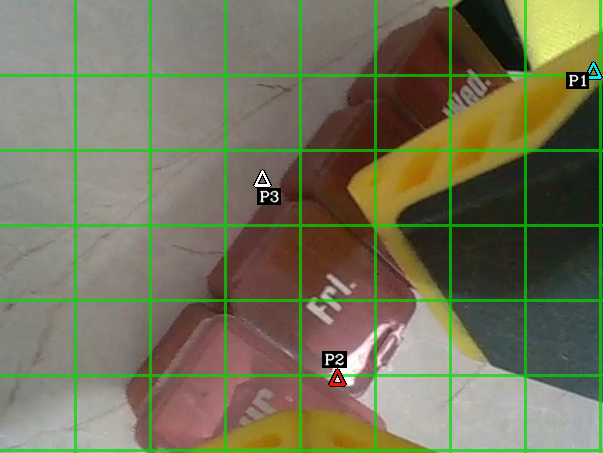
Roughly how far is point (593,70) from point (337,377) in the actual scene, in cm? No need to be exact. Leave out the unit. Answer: 8
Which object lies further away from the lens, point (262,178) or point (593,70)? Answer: point (262,178)
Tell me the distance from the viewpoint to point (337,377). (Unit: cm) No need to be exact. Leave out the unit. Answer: 12
